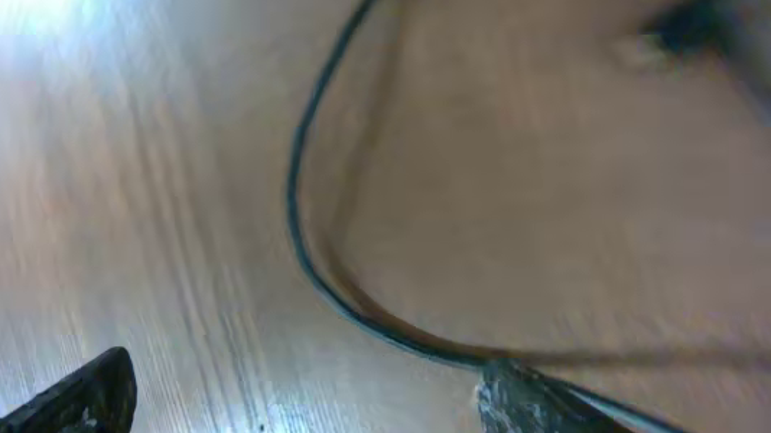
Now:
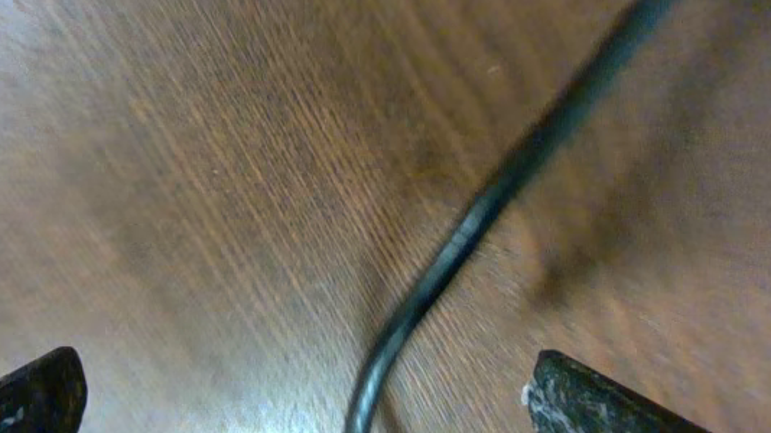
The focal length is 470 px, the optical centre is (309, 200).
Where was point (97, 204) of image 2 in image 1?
[283, 66]
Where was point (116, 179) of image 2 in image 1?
[296, 54]
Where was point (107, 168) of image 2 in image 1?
[293, 48]
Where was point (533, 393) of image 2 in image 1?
on the gripper
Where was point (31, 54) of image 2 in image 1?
out of view
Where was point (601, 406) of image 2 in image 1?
on the gripper
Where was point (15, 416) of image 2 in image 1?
on the gripper
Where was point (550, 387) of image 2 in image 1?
on the gripper
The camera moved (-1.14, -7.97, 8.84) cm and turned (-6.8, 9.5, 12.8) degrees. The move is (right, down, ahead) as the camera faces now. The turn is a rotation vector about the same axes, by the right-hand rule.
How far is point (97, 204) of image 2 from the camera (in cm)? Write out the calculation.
Match in image 1: (283, 66)
Lens distortion: small
With the camera's turn undone = (283, 66) rotated by (6.8, -9.5, -12.8) degrees = (163, 18)
Parallax in y = 18 - 204 = -186 px
Pixels from centre = 18 - 200 = -182 px
Depth = (focal length * move down - pixels from centre * move ahead) / parallax = (470 * (-7.97) - (-182) * 8.84) / (-186) = (-3745.9 - (-1608.88)) / (-186) = -2137.02 / (-186) = 11.5 cm
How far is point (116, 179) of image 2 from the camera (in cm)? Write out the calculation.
Match in image 1: (296, 54)
Lens distortion: small
With the camera's turn undone = (296, 54) rotated by (6.8, -9.5, -12.8) degrees = (174, 2)
Parallax in y = 2 - 179 = -177 px
Pixels from centre = 2 - 200 = -198 px
Depth = (focal length * move down - pixels from centre * move ahead) / parallax = (470 * (-7.97) - (-198) * 8.84) / (-177) = (-3745.9 - (-1750.32)) / (-177) = -1995.58 / (-177) = 11.3 cm
